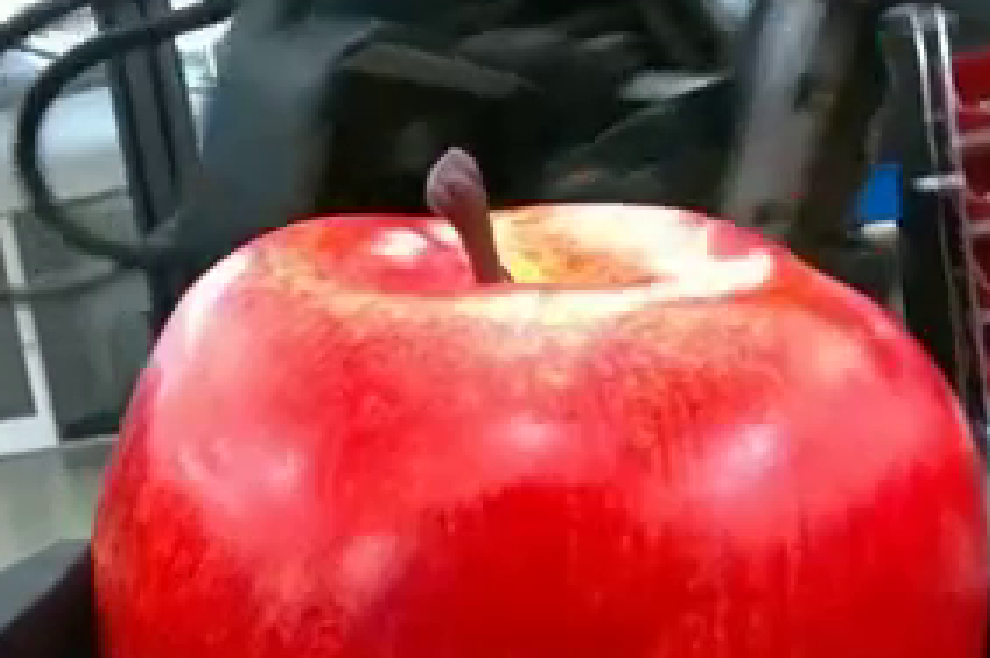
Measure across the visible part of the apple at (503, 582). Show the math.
True size ≈ 7.1 cm
Endpoints: (96, 582), (988, 582)
Size in pixels = 988 - 96 = 892 px
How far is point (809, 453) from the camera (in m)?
0.08
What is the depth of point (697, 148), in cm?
18.4
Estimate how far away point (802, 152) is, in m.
0.17
